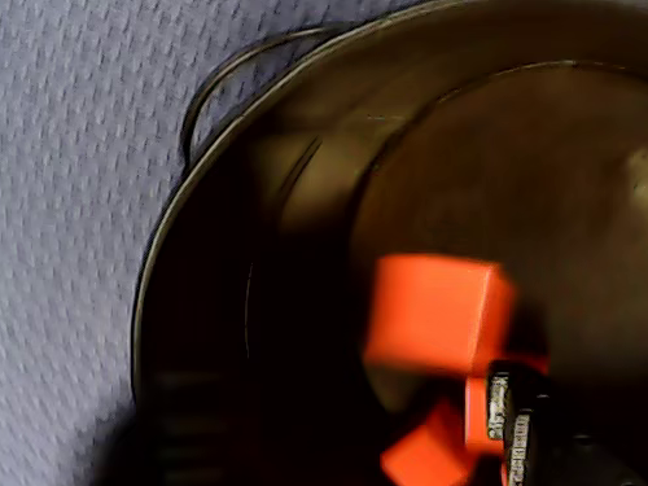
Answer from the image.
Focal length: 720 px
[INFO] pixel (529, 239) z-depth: 17.0 centimeters
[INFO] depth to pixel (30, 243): 19.6 centimeters
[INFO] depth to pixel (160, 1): 17.2 centimeters
